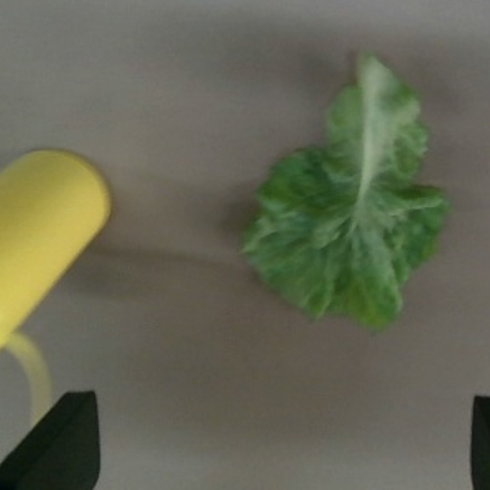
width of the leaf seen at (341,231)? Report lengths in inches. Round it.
6 in
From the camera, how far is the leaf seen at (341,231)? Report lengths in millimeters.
384 mm
